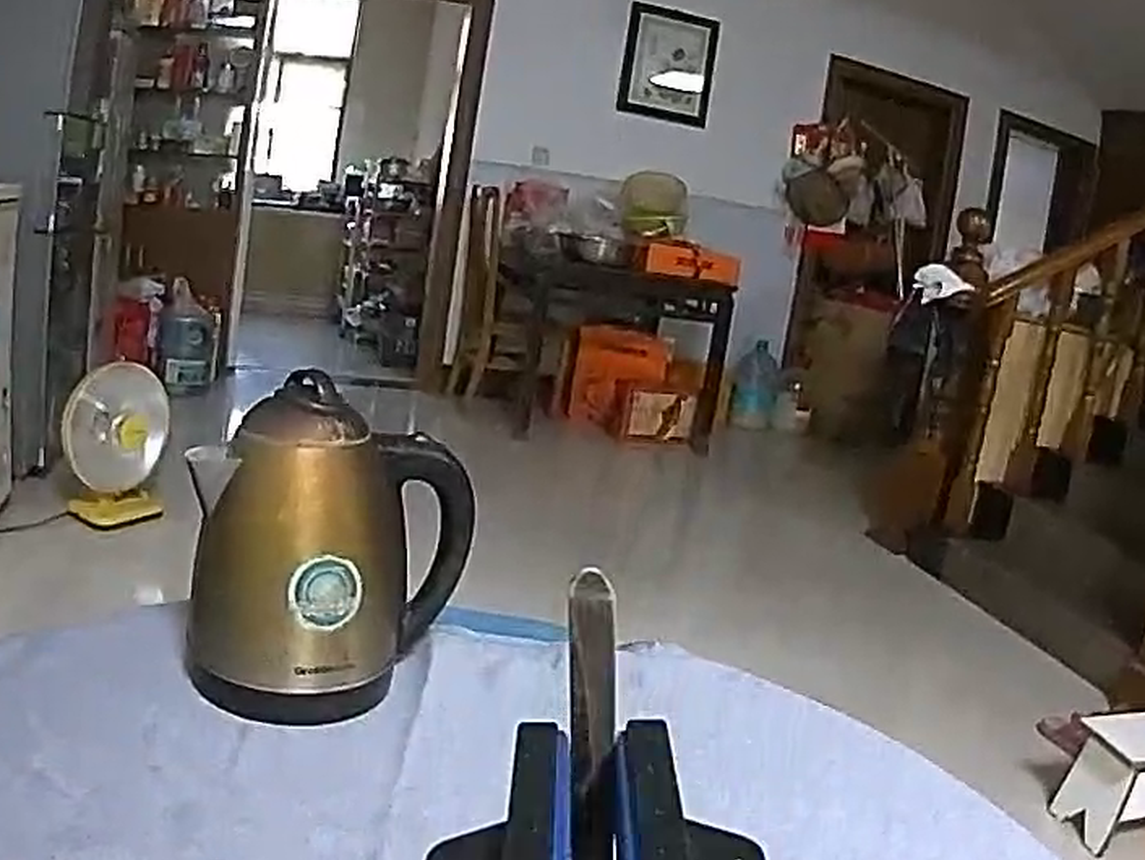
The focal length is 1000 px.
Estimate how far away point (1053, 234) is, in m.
5.332
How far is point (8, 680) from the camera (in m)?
0.620
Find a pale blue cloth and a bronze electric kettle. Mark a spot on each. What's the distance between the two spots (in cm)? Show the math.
Pale blue cloth: at (39, 826), depth ≈ 48.5 cm
Bronze electric kettle: at (300, 614), depth ≈ 63.7 cm
Gap across the image ≈ 16.5 cm
Depth gap = 63.7 - 48.5 = 15.2 cm
Straight-line distance = sqrt(gap across the image^2 + depth gap^2) = sqrt(16.5^2 + 15.2^2) = 22.4 cm
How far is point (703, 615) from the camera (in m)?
2.542
